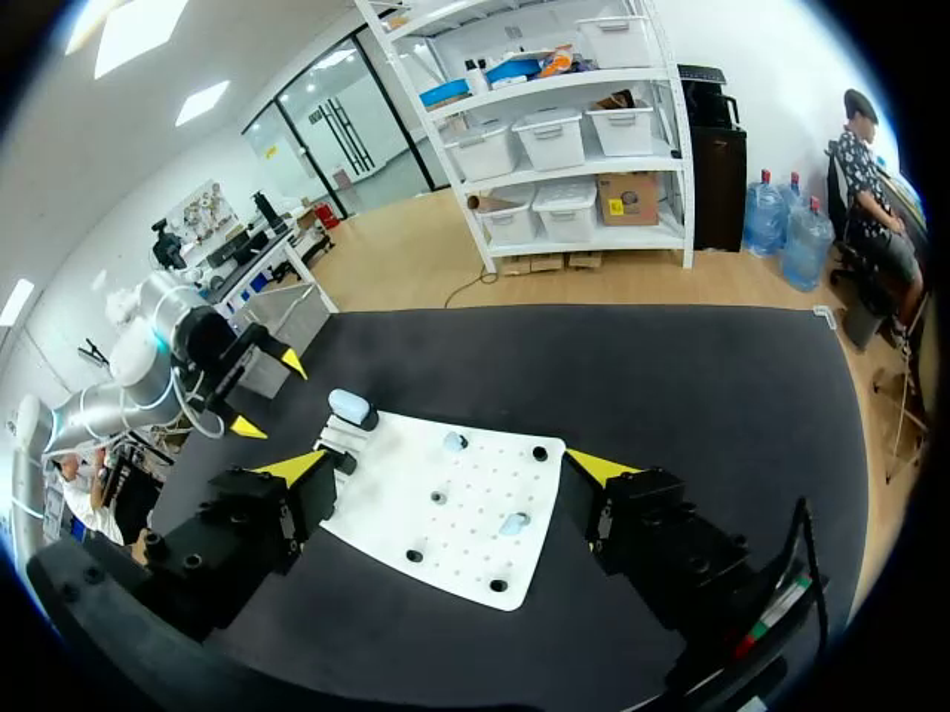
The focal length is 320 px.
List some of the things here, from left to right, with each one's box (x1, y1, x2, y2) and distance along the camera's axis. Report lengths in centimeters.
- white pegboard: [319, 412, 566, 611]; 24.8 cm
- light blue plastic piece: [328, 389, 371, 426]; 32.3 cm
- blue tray: [420, 79, 469, 107]; 106.7 cm
- light blue plastic piece: [444, 432, 468, 452]; 29.5 cm
- white plastic bin: [445, 120, 517, 181]; 122.3 cm
- white metal shelf: [462, 138, 683, 193]; 108.8 cm
- white plastic bin: [479, 184, 540, 245]; 154.0 cm
- white metal shelf: [488, 206, 686, 258]; 125.0 cm
- cardboard box: [499, 257, 531, 276]; 171.8 cm
- light blue plastic piece: [500, 513, 530, 535]; 22.5 cm
- white plastic bin: [512, 108, 585, 171]; 104.9 cm
- cardboard box: [531, 254, 564, 273]; 161.0 cm
- white plastic bin: [533, 178, 597, 242]; 131.3 cm
- cardboard box: [569, 251, 603, 268]; 153.3 cm
- white plastic bin: [586, 107, 655, 157]; 95.4 cm
- cardboard box: [597, 172, 659, 225]; 125.3 cm

